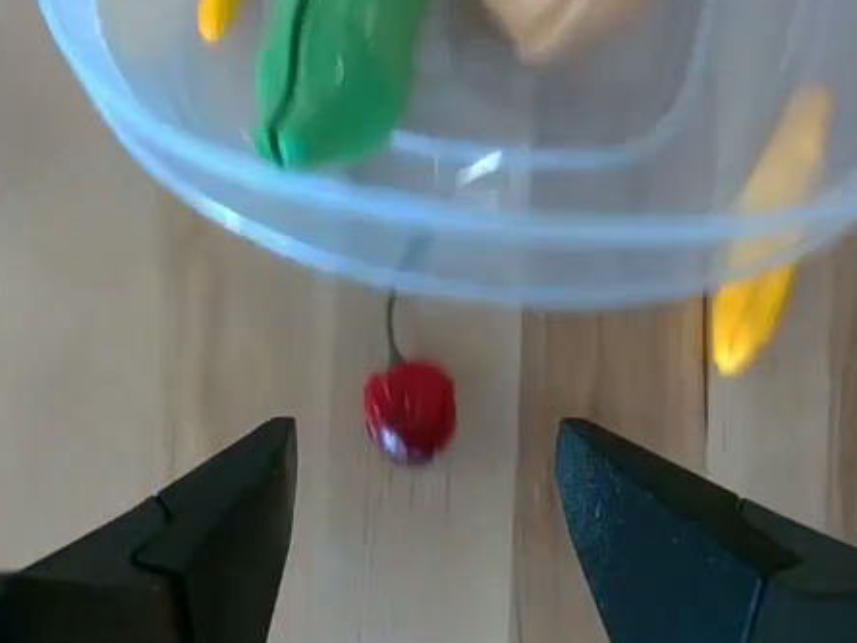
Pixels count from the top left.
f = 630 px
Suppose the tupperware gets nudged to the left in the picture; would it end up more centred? Yes
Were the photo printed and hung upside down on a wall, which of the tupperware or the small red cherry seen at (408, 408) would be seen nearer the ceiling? The small red cherry
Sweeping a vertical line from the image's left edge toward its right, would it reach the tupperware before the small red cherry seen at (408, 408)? No
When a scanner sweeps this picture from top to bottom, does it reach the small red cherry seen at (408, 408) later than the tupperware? Yes
